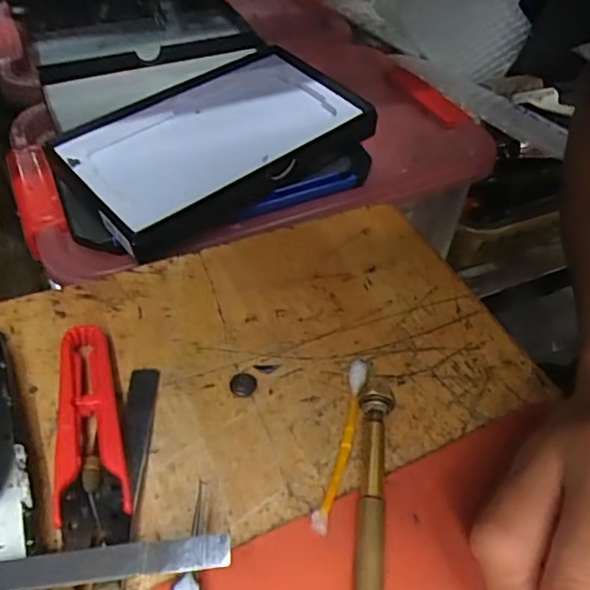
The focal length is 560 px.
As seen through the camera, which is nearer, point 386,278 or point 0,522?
point 0,522

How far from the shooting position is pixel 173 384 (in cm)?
22.5

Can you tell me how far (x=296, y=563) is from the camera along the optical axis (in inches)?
6.92

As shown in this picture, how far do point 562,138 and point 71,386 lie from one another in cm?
41.2

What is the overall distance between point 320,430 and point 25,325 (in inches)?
5.35

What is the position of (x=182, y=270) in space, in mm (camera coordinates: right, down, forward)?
(-54, -12, 267)

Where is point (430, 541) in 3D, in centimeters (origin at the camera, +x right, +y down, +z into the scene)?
(4.4, 8.0, 18.1)

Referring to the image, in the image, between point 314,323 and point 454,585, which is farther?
point 314,323

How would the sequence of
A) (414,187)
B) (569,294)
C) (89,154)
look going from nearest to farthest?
(89,154)
(414,187)
(569,294)

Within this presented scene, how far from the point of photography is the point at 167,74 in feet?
1.414

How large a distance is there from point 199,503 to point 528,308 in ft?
2.423

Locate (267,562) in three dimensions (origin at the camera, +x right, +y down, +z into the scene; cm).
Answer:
(-0.9, 8.4, 17.5)

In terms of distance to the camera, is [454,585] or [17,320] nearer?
[454,585]

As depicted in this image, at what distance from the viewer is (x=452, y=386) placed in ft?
0.750

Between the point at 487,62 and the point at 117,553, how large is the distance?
21.95 inches

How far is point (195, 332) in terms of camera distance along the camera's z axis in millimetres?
243

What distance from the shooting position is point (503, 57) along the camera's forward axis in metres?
0.559

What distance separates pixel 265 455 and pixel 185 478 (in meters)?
0.029

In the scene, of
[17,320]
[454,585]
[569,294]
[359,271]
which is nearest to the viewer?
[454,585]

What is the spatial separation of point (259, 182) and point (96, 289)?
0.360 feet

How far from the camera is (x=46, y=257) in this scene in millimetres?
315

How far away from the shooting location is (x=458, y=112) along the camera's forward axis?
424 mm

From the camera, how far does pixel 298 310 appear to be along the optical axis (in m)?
0.253
